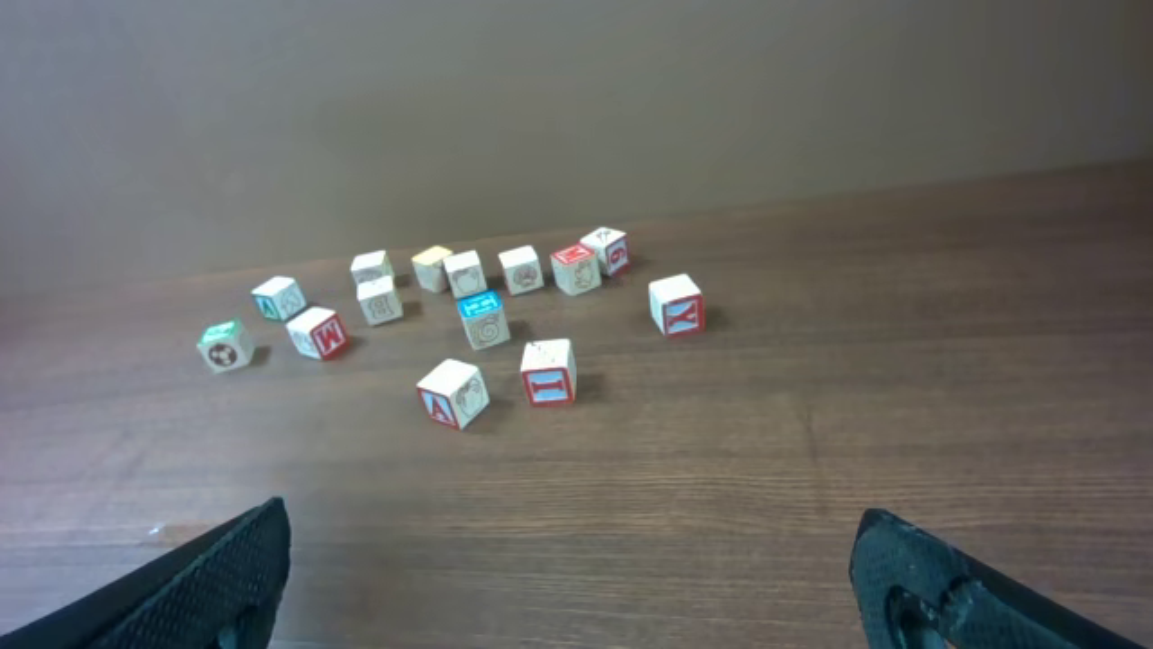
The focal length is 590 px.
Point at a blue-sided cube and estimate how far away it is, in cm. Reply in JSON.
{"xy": [481, 309], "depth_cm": 43.2}
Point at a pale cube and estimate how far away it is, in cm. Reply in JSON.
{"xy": [226, 345], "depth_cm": 47.5}
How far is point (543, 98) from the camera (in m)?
0.541
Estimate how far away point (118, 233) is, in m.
0.669
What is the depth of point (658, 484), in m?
0.304
